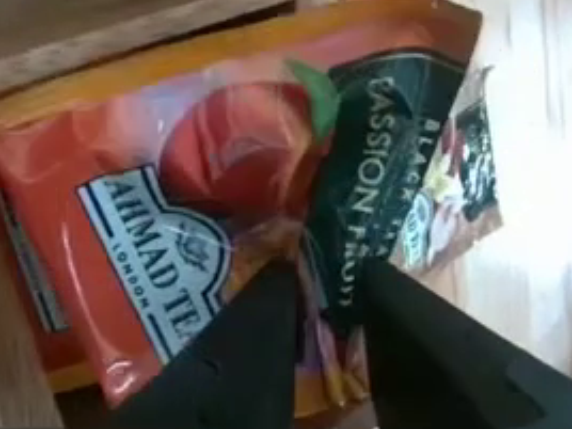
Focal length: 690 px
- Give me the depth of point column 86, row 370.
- 10.4 cm
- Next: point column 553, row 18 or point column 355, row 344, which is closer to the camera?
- point column 355, row 344
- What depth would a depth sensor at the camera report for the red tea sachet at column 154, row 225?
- 9.7 cm
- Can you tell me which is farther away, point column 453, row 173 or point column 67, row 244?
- point column 453, row 173
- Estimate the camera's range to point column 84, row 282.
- 9.5 cm
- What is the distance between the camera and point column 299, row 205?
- 10.3 cm
